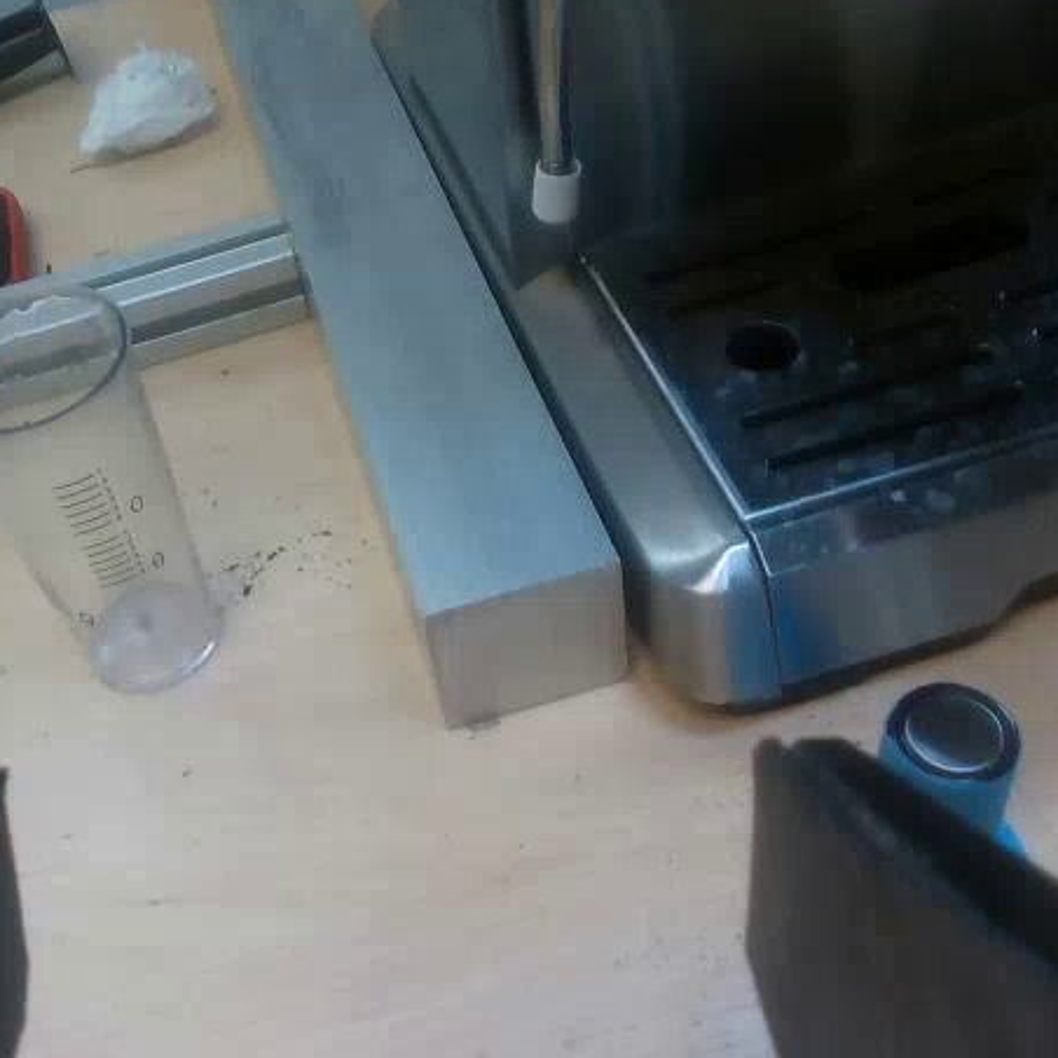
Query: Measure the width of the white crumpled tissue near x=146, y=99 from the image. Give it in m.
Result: 0.054 metres
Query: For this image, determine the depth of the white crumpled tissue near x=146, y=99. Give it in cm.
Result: 59.2 centimetres
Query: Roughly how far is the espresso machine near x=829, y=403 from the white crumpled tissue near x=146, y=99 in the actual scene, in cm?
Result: 34.0 centimetres
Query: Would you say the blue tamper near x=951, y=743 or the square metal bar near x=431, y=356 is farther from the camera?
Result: The square metal bar
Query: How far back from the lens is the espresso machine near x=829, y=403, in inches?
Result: 14.3 inches
